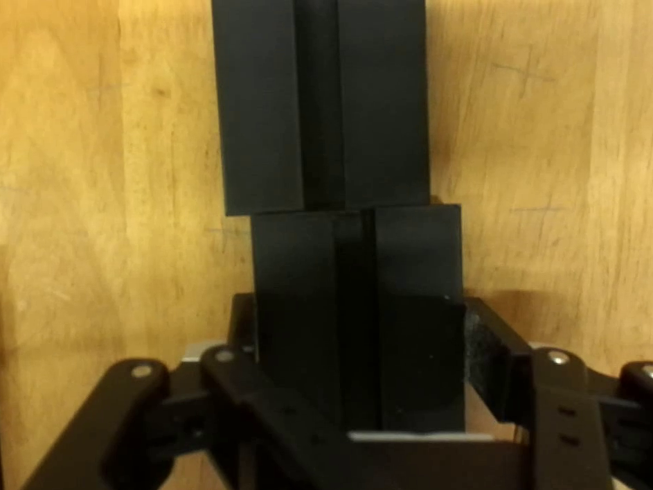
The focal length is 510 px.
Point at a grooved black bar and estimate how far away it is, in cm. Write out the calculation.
Pixel: (383, 23)
Opposite edges: (343, 104), (426, 102)
Size in the image = sqrt((426 - 343)**2 + (104 - 102)**2) = 83 px
Actual size ~ 2.4 cm
Distance from the camera = focal length * actual size / size in the image = 510 * 2.4 / 83 = 14.7 cm
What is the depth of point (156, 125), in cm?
17.6
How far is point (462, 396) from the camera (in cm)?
15.2
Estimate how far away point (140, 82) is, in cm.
17.5
